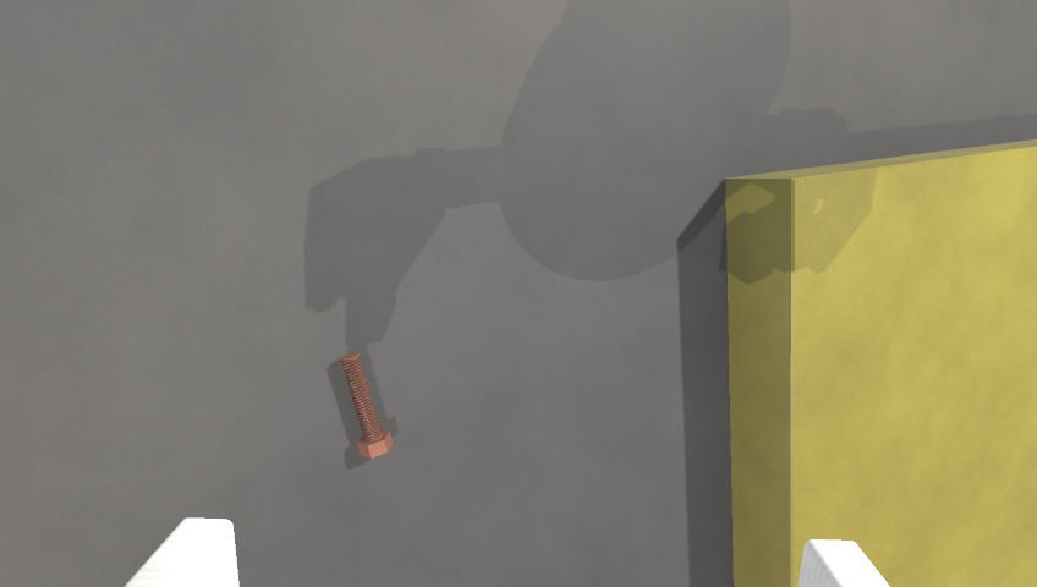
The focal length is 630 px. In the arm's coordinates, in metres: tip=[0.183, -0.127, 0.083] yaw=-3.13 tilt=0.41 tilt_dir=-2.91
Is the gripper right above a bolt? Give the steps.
Bolt: pixel (365, 410)
Spot straight below the gripper: (407, 403)
Offset right in the image: about -0.015 m
Offset up in the image: about 0.002 m
Image right, in the arm's axes = (cos(yaw), sin(yaw)) = (cos(-3.13), sin(-3.13)) = (-1.000, -0.012)
Image up, in the arm's axes = (-sin(yaw), cos(yaw)) = (0.012, -1.000)
Move = offset right * image right + offset up * image up = -0.015 * (-1.000, -0.012) + 0.002 * (0.012, -1.000) = (0.015, -0.002) m
Target = tip + move = (0.183, -0.127) + (0.015, -0.002) = (0.198, -0.129) m
Distance to move = sqrt(0.015^2 + (-0.002)^2) = 0.015 m
Lined up (within 0.02 m)? 0.015 < 0.02, so yes
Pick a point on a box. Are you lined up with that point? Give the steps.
Box: pixel (887, 366)
Spot straight below the gripper: (407, 403)
Offset right in the image: about 0.183 m
Offset up in the image: about 0.009 m
Image right, in the arm's axes = (cos(yaw), sin(yaw)) = (cos(-3.13), sin(-3.13)) = (-1.000, -0.012)
Image up, in the arm's axes = (-sin(yaw), cos(yaw)) = (0.012, -1.000)
Move = offset right * image right + offset up * image up = 0.183 * (-1.000, -0.012) + 0.009 * (0.012, -1.000) = (-0.183, -0.011) m
Target = tip + move = (0.183, -0.127) + (-0.183, -0.011) = (0.000, -0.138) m
Distance to move = sqrt((-0.183)^2 + (-0.011)^2) = 0.183 m
Lined up (within 0.02 m)? 0.183 >= 0.02, so no
